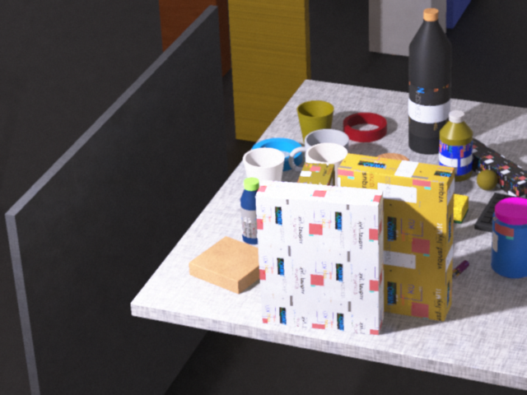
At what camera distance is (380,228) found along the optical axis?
265.7 centimetres

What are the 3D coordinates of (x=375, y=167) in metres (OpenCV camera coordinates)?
(0.193, -0.052, 2.687)

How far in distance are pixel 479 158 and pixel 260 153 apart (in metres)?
0.449

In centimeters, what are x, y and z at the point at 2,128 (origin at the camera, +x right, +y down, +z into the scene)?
(-81.7, -21.5, 487.6)

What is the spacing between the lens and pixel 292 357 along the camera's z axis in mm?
3784

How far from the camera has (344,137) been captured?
10.591 feet

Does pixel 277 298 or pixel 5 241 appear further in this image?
pixel 5 241

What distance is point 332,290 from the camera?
2.722m

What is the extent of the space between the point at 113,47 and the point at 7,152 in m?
0.774

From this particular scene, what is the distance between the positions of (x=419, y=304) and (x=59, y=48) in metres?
2.859

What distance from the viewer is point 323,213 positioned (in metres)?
2.646

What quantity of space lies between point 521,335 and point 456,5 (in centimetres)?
279.7

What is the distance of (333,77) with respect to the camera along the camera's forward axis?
16.696ft

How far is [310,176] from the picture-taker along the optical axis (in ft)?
9.272

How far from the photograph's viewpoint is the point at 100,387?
3.327 meters

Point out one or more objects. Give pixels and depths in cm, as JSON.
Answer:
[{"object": "bottle", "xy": [429, 85], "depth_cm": 321.7}]

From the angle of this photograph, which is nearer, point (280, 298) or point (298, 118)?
point (280, 298)

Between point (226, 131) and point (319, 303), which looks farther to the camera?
point (226, 131)
